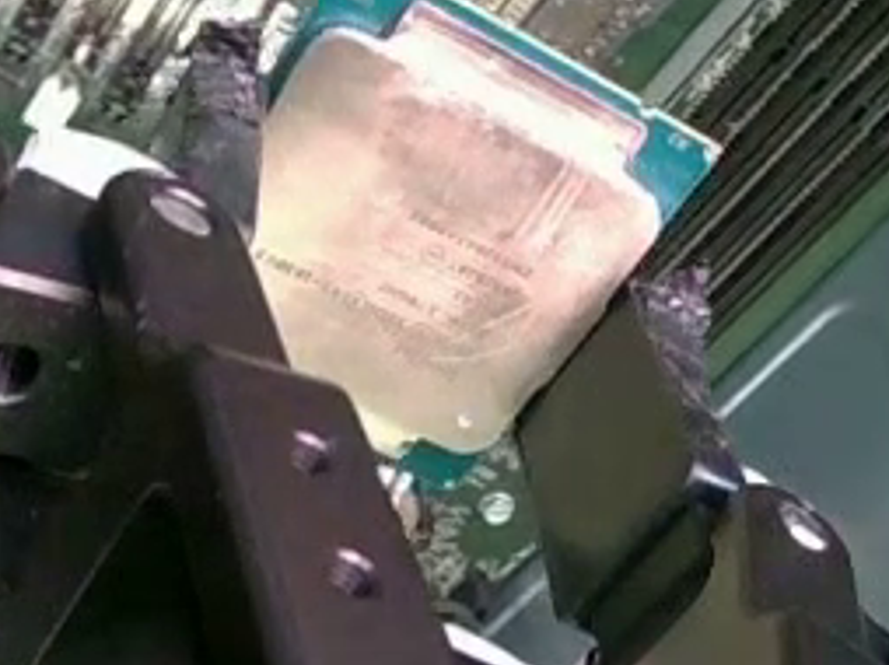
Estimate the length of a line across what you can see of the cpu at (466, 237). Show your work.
Actual size ≈ 4.1 cm
Edge pixels: (266, 120), (595, 313)
Size in the image = sqrt((595 - 266)^2 + (313 - 120)^2) = 381 px
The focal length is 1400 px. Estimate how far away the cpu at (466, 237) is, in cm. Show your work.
Depth = focal length * actual size / size in the image = 1400 * 4.1 / 381 = 15.1 cm
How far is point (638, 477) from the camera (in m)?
0.13
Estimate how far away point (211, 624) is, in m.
0.08
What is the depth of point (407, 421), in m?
0.16
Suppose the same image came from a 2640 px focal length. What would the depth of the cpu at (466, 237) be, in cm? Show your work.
Depth = focal length * actual size / size in the image = 2640 * 4.1 / 381 = 28.4 cm
